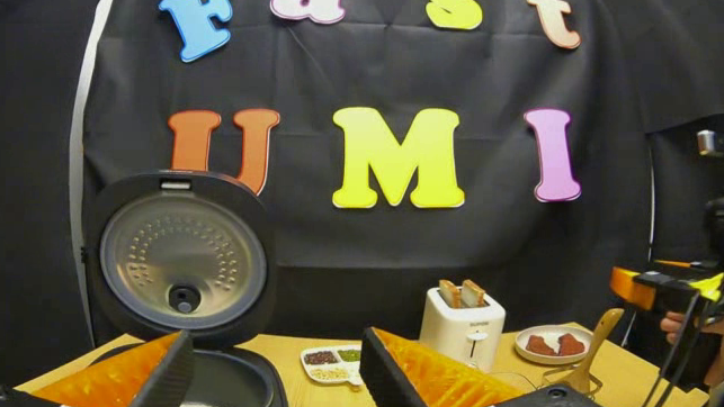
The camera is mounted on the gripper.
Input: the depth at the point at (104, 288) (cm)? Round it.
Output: 32cm
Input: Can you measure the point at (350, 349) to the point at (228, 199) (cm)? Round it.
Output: 52cm
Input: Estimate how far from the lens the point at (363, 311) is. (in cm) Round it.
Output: 88cm
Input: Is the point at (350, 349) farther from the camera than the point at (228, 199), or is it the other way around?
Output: the point at (350, 349)
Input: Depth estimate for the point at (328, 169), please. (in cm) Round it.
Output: 88cm
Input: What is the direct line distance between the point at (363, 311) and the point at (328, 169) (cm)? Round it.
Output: 42cm
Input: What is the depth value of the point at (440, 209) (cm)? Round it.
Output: 90cm
